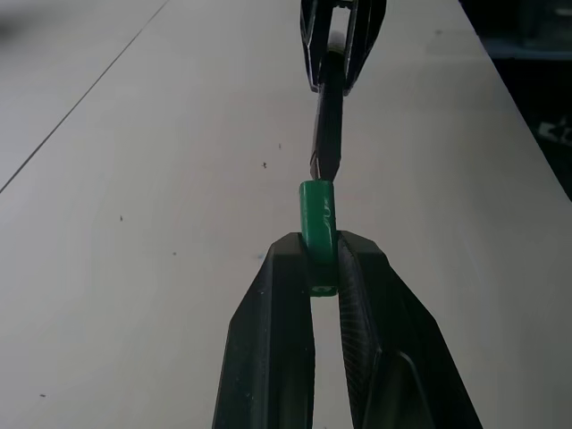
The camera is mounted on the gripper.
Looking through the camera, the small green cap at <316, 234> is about 9.8 cm away.
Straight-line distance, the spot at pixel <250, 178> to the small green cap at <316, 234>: 13.4 cm.
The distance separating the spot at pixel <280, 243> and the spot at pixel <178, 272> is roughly 11.3 cm.
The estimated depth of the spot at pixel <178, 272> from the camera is 18.5 cm.
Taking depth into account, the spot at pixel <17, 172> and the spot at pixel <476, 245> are 29.9 cm apart.
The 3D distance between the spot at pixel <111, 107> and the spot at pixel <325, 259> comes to 26.5 cm.
